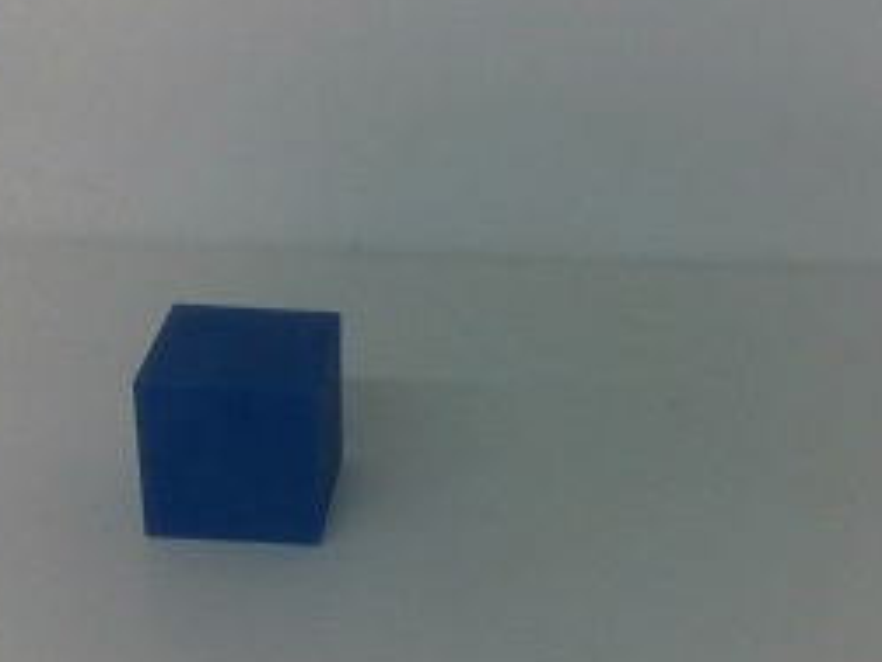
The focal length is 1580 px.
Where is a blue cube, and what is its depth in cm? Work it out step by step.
Pixel: (239, 383)
Edges: (238, 309), (238, 537)
Size in the image = 537 - 309 = 228 px
Real size ≈ 6.8 cm
Depth = focal length · real size / size in the image = 1580 · 6.8 / 228 = 47.1 cm
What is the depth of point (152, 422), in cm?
43.6
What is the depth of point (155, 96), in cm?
60.8
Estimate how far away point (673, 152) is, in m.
0.62
